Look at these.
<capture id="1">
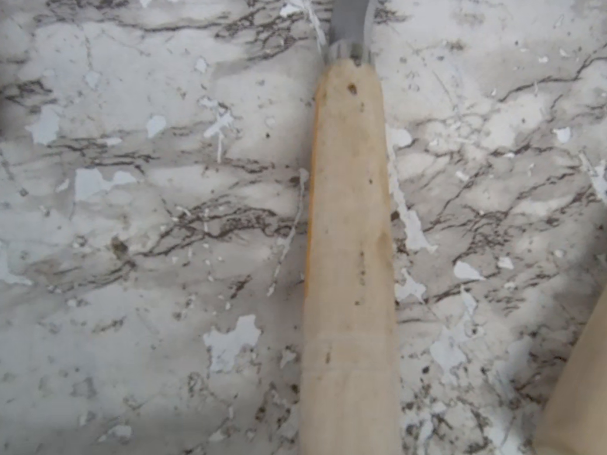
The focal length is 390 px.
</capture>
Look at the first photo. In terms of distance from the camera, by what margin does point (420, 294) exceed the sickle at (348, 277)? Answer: 0.021 m.
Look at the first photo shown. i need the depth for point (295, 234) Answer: 0.119 m.
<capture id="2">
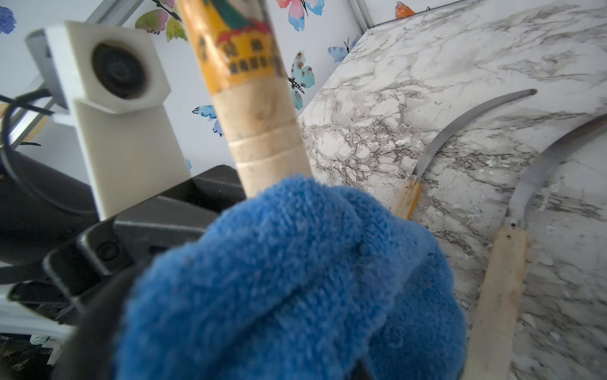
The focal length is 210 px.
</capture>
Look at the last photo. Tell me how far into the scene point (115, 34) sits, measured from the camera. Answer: 0.076 m.
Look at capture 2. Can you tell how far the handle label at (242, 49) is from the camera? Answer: 0.049 m.
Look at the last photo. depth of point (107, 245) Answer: 0.088 m.
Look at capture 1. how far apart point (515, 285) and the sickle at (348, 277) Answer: 0.060 m.
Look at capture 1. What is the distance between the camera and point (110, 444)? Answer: 0.097 m.
